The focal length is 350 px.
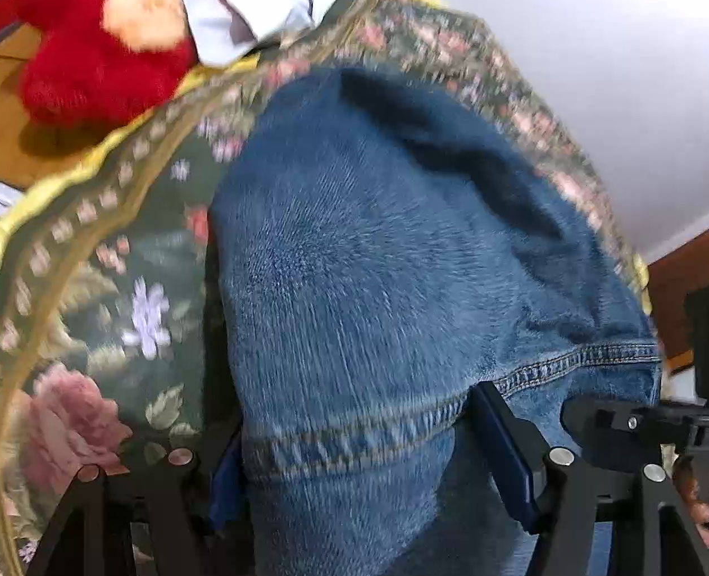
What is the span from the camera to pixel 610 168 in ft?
4.55

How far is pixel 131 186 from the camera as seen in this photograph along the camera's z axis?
14.9 centimetres

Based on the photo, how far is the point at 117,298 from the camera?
113 mm

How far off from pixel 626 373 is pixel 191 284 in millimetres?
218

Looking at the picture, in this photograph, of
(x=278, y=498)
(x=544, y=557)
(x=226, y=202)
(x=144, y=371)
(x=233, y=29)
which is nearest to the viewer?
(x=544, y=557)

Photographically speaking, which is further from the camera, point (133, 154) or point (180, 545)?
point (133, 154)

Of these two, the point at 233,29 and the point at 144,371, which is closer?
the point at 144,371

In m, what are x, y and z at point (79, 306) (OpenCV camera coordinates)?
(-0.108, 0.006, 0.103)

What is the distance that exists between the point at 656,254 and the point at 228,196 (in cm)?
268.1

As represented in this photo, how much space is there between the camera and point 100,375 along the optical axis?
0.10 meters

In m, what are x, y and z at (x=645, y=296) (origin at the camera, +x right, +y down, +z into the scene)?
(0.601, 0.012, 0.528)

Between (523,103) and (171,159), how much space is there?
68.1cm

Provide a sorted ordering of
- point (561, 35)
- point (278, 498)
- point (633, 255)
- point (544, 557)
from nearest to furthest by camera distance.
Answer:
1. point (544, 557)
2. point (278, 498)
3. point (633, 255)
4. point (561, 35)

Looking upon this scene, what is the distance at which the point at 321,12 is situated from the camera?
1.300ft

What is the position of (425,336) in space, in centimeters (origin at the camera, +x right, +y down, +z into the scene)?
(2.2, 1.5, 10.5)

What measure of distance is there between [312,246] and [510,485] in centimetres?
9.2

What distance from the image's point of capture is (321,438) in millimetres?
80

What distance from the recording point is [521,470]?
6.4 cm

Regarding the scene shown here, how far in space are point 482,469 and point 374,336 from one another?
5.3cm

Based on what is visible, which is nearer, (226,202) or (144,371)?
(144,371)

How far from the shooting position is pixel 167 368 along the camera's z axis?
0.12 metres

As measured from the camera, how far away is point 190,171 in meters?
0.16

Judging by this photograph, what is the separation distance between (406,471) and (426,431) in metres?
0.01
